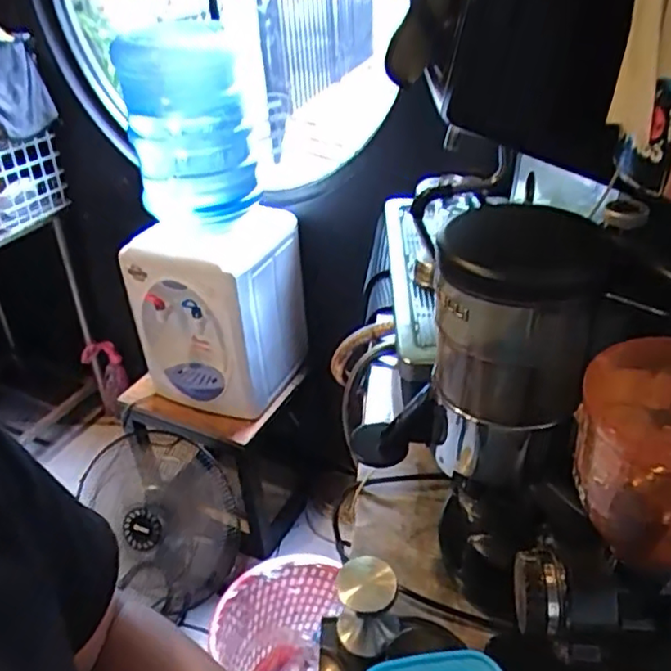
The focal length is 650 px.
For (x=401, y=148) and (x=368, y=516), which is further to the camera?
(x=401, y=148)

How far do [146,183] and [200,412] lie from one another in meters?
0.56

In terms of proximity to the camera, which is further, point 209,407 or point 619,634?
point 209,407

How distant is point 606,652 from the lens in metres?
0.42

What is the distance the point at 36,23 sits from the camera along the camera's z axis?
4.922ft

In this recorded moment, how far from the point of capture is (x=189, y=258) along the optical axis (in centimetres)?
135.0

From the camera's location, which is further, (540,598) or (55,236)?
(55,236)

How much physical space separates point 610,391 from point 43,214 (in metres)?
1.65

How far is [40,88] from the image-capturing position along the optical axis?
1566 millimetres

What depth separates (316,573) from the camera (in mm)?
1392

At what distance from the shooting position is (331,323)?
1.74m

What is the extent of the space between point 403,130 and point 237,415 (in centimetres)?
75.9

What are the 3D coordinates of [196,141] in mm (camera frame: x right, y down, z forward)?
(-249, -347, 1161)

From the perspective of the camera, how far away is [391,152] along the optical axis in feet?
4.03

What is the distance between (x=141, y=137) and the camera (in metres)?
1.26

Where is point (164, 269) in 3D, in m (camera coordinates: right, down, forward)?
(-0.365, -0.141, 1.382)

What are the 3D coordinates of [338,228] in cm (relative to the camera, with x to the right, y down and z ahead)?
(0.7, -25.5, 154.7)

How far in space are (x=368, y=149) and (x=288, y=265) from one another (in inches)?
15.67

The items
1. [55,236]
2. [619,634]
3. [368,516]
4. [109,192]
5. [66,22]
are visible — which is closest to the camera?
[619,634]

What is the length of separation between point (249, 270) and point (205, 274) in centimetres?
9.7

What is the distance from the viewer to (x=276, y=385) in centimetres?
160.8

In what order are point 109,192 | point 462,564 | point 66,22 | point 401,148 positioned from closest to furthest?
point 462,564 → point 401,148 → point 66,22 → point 109,192

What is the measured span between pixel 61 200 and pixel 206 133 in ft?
2.49
